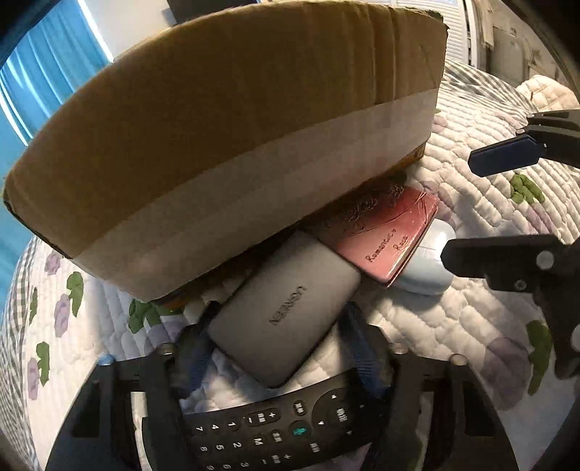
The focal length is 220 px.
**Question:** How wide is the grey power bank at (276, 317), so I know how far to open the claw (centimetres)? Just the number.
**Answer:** 4.2

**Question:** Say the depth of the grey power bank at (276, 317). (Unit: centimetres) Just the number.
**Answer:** 9.3

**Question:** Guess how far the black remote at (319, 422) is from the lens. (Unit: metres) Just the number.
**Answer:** 0.087

